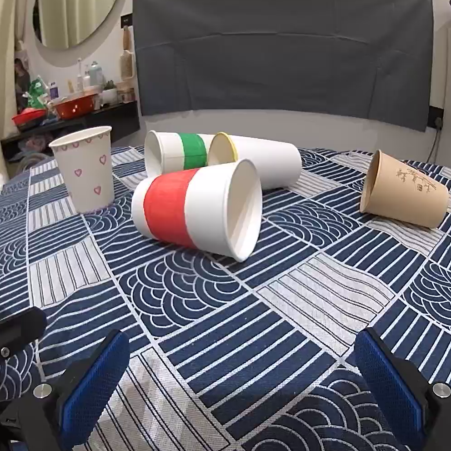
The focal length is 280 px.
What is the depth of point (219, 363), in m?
0.14
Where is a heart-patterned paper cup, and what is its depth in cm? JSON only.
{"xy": [81, 152], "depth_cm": 24.4}
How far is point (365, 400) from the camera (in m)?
0.12
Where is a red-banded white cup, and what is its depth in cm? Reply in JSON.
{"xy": [210, 208], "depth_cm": 17.8}
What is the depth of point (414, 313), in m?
0.16
